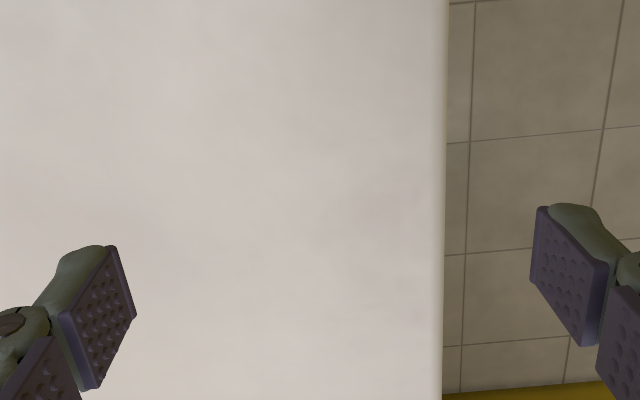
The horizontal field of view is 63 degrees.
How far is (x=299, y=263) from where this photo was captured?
375mm

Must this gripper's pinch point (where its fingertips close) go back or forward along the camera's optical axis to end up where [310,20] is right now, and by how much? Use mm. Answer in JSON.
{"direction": "forward", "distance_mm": 163}

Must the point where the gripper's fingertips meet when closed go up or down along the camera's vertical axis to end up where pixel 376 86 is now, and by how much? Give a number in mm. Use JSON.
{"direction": "up", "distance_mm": 85}

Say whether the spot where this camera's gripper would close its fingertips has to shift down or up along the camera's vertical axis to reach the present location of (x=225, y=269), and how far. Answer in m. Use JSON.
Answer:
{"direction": "down", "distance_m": 0.034}

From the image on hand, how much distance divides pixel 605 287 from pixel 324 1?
23.5 centimetres

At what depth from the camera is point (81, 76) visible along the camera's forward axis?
31.3 centimetres

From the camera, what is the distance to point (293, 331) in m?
0.403

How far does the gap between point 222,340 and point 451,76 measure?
2.904 feet

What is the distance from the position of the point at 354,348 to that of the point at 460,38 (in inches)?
33.69

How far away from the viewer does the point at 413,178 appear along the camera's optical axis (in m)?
0.348

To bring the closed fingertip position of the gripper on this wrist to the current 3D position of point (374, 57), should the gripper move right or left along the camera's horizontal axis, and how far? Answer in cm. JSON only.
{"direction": "right", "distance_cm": 3.0}

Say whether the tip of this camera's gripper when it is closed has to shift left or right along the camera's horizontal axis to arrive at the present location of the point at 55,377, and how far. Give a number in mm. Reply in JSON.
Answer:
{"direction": "left", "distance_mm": 53}

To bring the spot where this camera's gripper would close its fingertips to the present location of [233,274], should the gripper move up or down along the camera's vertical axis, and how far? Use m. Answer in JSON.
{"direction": "down", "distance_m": 0.038}

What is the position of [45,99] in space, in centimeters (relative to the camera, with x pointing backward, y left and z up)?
(-31.8, 16.6, 6.1)

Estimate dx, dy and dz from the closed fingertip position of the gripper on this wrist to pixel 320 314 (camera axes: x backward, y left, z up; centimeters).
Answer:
(-25.7, 0.2, -7.0)

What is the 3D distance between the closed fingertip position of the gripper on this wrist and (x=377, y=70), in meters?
0.202

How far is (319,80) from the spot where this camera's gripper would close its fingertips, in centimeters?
19.9

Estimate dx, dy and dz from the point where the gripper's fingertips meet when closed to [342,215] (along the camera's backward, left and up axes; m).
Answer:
(-0.220, -0.013, 0.005)

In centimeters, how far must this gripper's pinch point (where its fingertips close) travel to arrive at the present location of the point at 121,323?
5.5

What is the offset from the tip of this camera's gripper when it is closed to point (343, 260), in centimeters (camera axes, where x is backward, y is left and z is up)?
(-23.6, -1.5, -2.7)
